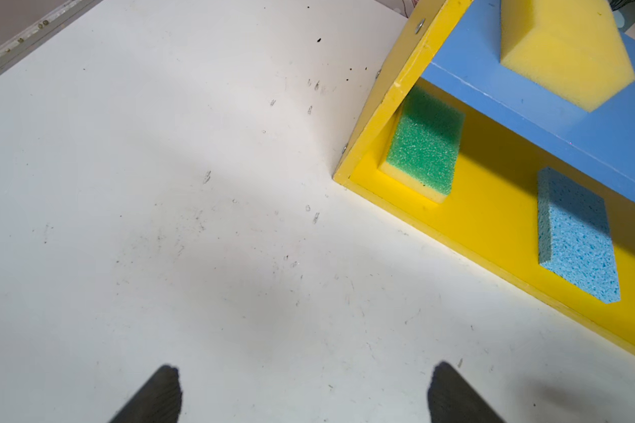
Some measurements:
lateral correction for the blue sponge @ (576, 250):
26.7 cm to the right.
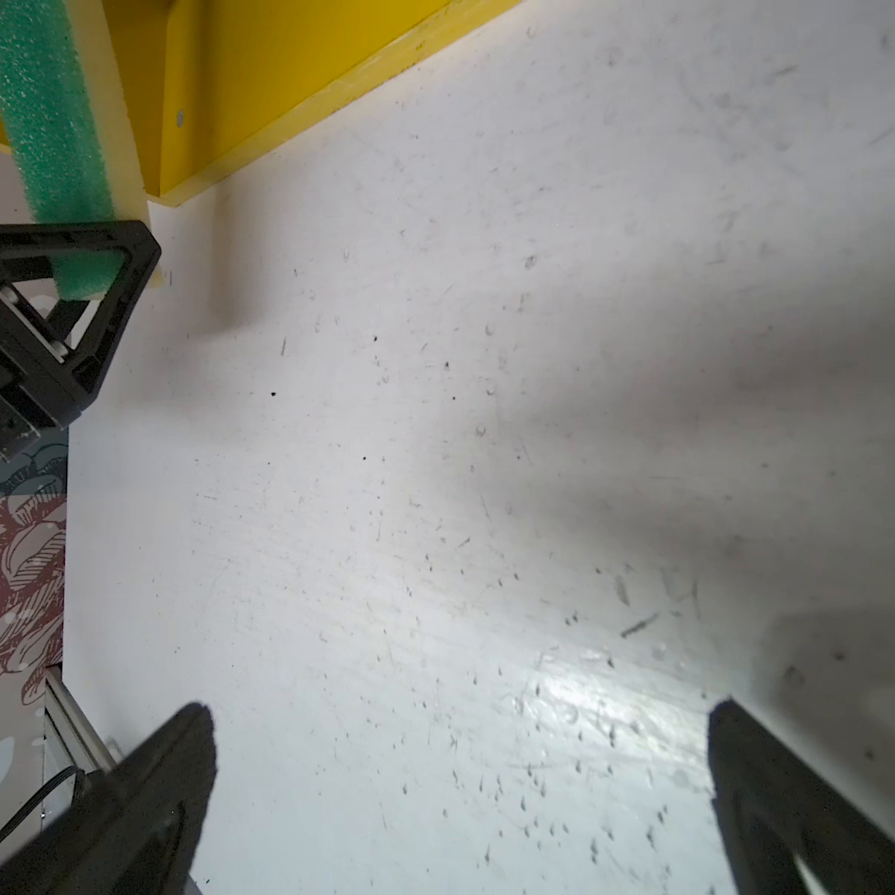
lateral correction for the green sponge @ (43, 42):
16.8 cm to the left.
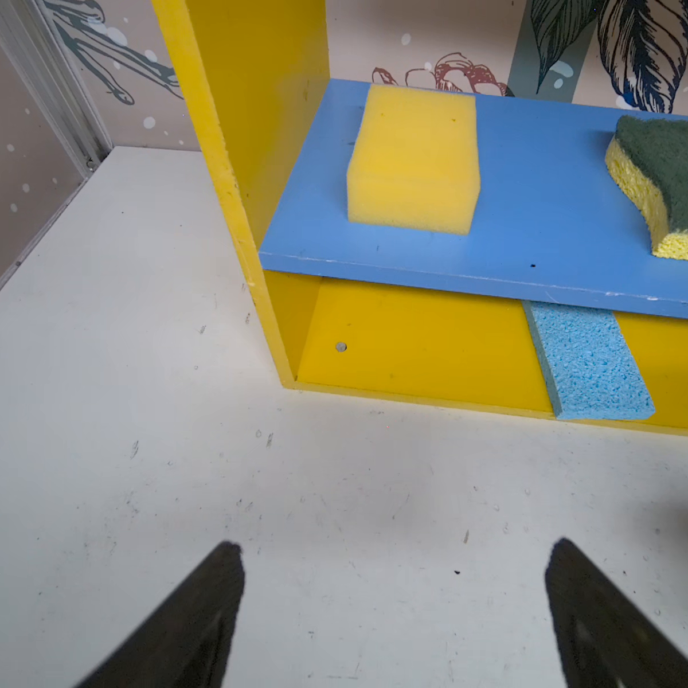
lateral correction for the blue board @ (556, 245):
9.5 cm to the right.
